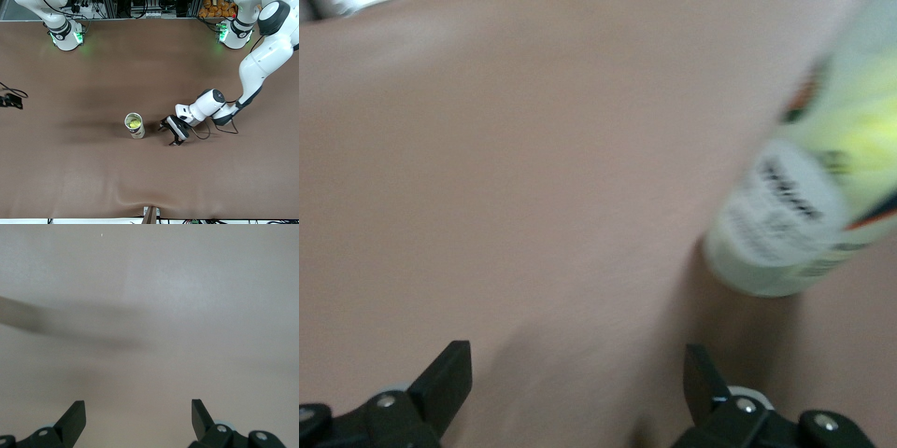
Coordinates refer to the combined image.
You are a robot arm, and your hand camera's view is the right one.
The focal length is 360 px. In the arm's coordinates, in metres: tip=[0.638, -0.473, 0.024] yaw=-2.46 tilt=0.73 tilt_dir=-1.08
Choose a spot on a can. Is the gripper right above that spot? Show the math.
Can: at (799, 190)
Where the gripper would land: (574, 376)
Gap right in the image ≈ 0.083 m
Gap up in the image ≈ 0.052 m
Image right, in the arm's axes = (cos(yaw), sin(yaw)) = (cos(-2.46), sin(-2.46)) = (-0.777, -0.630)
Image up, in the arm's axes = (-sin(yaw), cos(yaw)) = (0.630, -0.777)
Move = gap right * image right + gap up * image up = 0.083 * (-0.777, -0.630) + 0.052 * (0.630, -0.777) = (-0.032, -0.093) m
New position = tip + move = (0.638, -0.473) + (-0.032, -0.093) = (0.606, -0.566) m
Distance to move = sqrt((-0.032)^2 + (-0.093)^2) = 0.098 m
Lined up (within 0.02 m)? 0.098 >= 0.02, so no
